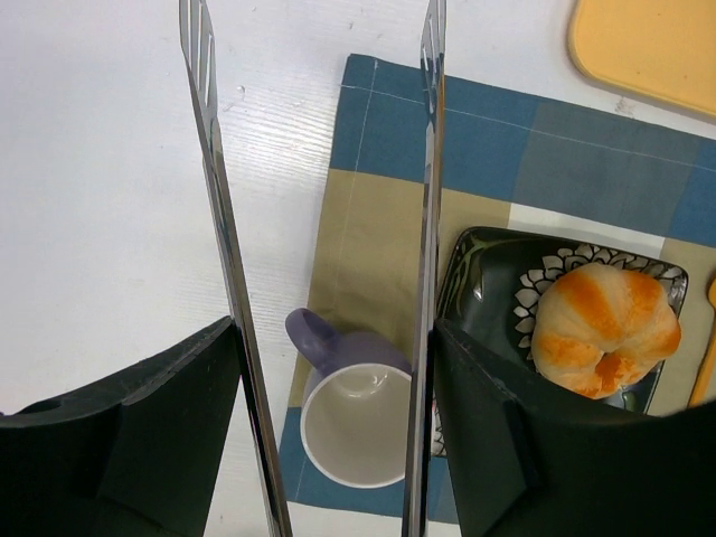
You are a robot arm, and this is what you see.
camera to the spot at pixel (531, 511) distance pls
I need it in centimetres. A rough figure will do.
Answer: Looks like 7 centimetres.
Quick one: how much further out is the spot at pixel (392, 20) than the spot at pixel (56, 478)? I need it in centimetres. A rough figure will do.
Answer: 25 centimetres farther.
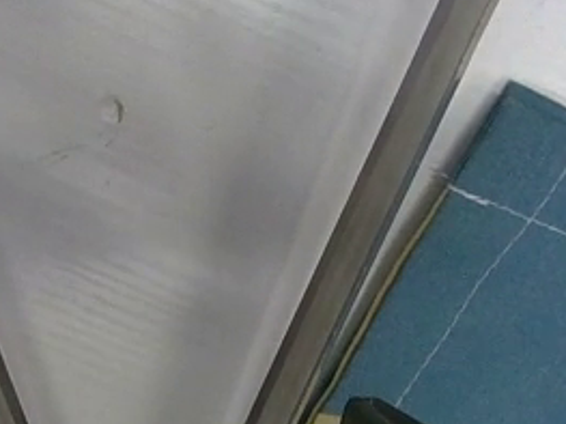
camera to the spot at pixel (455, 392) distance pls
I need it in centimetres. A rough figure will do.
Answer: Looks like 21 centimetres.
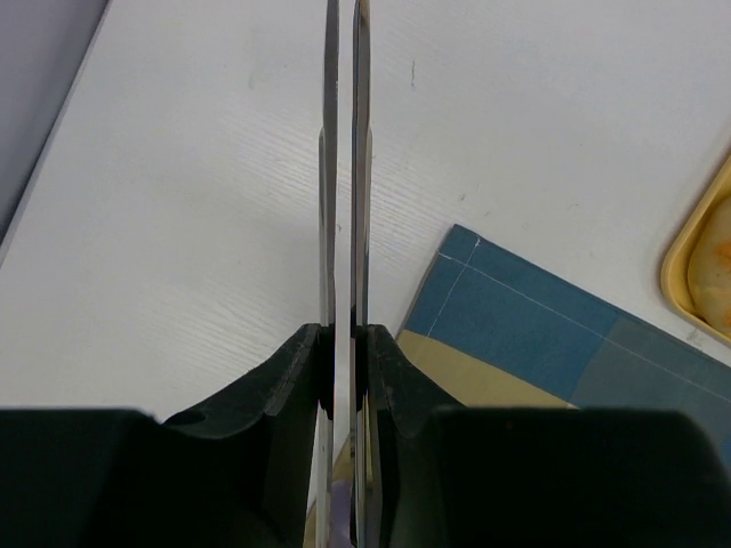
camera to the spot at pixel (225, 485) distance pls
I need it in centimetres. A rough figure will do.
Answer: Looks like 5 centimetres.
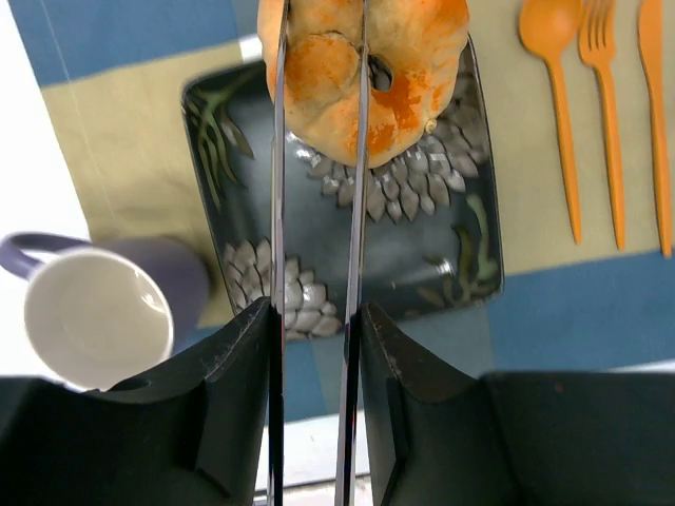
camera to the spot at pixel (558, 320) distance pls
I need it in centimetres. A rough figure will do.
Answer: Looks like 32 centimetres.
